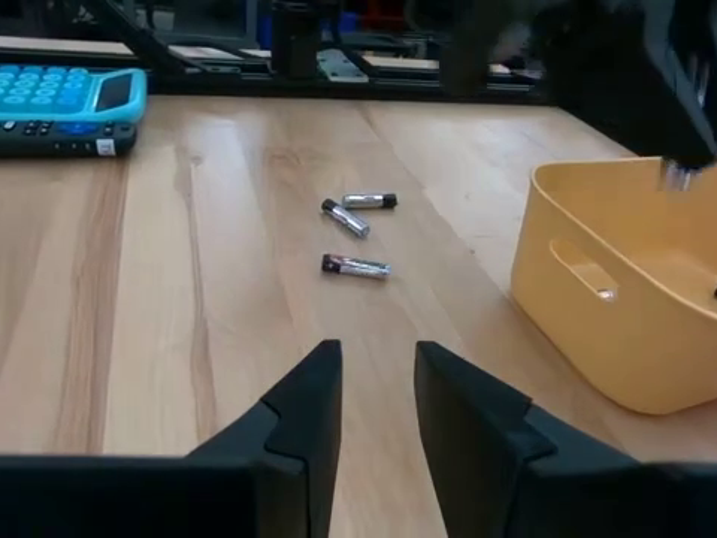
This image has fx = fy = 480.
What's the distance from my viewpoint to the silver battery seen at (x=336, y=211)? About 0.355m.
how far to the yellow bin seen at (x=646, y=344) from the fingertips About 0.171m.
Where is the silver battery seen at (x=336, y=211) left-right relative to the gripper fingers, and how far? Left: 0.009m.
